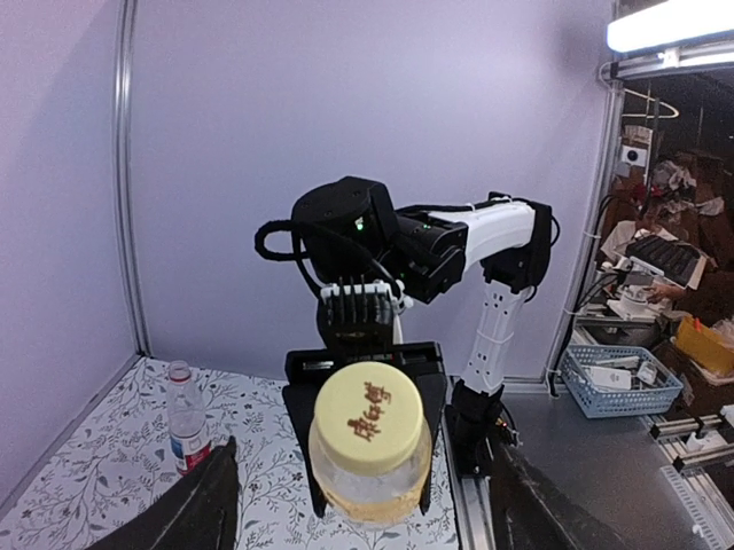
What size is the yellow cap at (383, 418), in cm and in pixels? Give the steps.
True size ≈ 2.9 cm
Edge pixels: (314, 418), (422, 418)
Size in the image = 422 - 314 = 108 px
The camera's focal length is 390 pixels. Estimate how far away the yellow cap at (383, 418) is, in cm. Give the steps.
Distance = focal length · true size / size in the image = 390 · 2.9 / 108 = 10.5 cm
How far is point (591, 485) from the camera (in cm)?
56.0
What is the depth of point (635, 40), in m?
0.45
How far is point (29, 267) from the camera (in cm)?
50.0
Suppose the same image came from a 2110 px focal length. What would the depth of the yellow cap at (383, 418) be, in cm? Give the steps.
Distance = focal length · true size / size in the image = 2110 · 2.9 / 108 = 56.7 cm
